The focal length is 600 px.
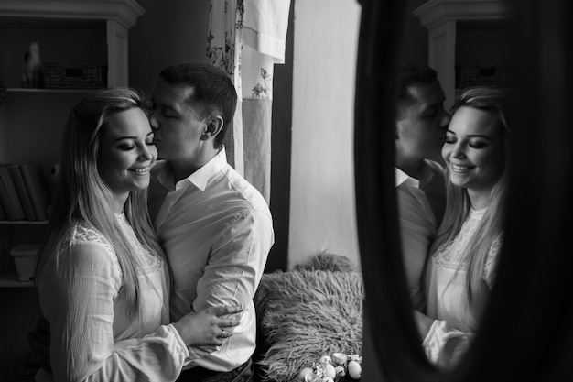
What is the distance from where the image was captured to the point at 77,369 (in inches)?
42.9

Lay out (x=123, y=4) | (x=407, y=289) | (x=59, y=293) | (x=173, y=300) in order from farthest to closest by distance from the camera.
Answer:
(x=123, y=4), (x=173, y=300), (x=59, y=293), (x=407, y=289)

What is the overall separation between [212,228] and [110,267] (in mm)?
268

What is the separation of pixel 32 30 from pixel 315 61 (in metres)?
1.17

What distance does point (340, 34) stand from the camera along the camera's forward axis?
225 cm

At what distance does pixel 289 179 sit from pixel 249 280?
3.86 ft

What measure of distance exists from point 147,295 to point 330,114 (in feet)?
4.15

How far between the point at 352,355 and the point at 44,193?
4.62 feet

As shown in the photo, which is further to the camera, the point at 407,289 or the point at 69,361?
the point at 69,361

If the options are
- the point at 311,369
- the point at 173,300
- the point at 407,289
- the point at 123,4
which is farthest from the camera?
the point at 123,4

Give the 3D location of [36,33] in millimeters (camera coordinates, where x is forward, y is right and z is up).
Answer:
(2420, -1018, 640)

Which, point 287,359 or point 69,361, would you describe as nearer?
point 69,361

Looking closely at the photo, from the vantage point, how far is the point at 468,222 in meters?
0.25

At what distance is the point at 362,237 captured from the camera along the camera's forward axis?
0.29 meters

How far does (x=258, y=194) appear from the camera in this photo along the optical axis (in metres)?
1.38

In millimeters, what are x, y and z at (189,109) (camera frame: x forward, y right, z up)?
(1358, -222, 186)

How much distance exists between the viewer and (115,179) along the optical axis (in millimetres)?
1222

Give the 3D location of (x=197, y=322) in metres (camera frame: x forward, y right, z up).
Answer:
(1.22, -0.18, -0.27)

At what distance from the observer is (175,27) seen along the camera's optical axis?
97.1 inches

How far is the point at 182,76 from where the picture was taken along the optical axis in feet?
4.48

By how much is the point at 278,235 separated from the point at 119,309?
1.35 m

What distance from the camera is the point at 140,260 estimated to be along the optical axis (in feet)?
3.84
